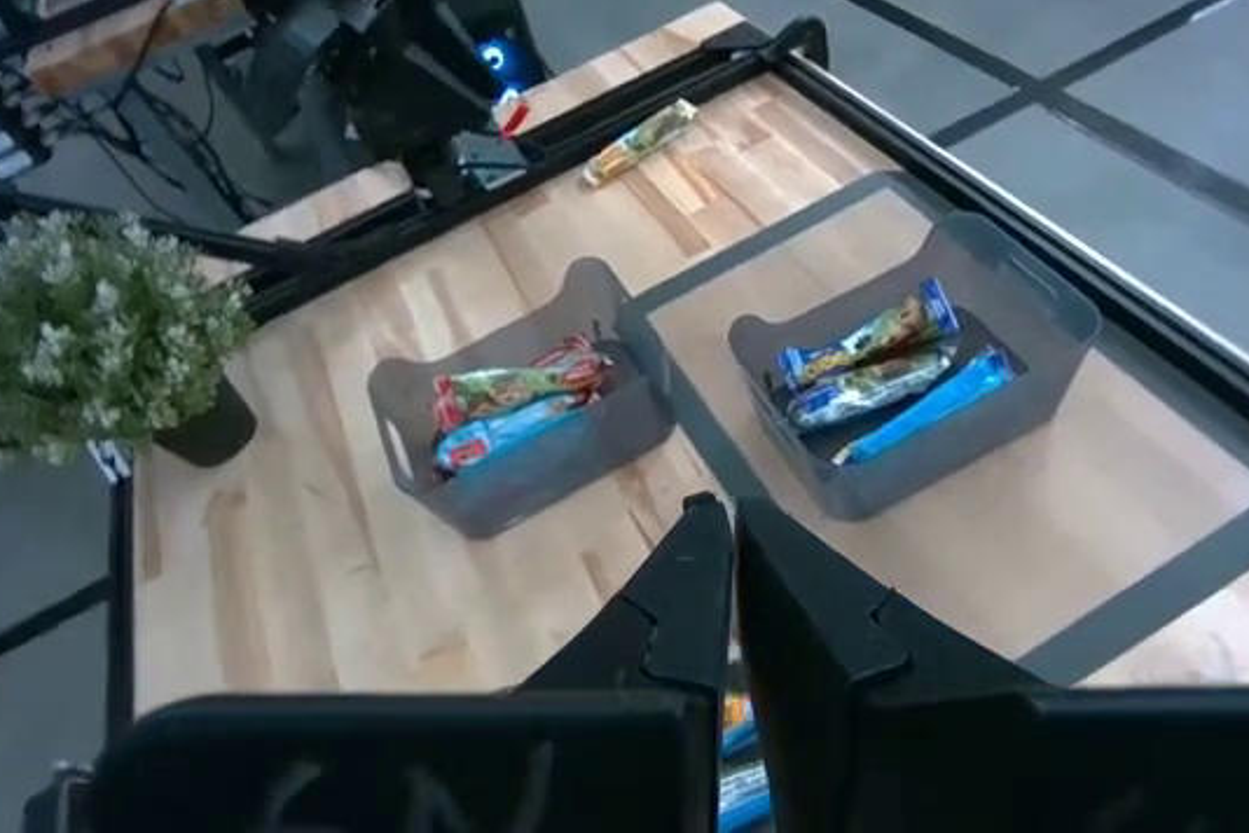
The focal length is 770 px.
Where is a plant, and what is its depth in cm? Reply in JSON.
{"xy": [85, 340], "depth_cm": 49.6}
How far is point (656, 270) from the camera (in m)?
0.67
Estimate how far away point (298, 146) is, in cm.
240.7
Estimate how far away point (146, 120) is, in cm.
152.6
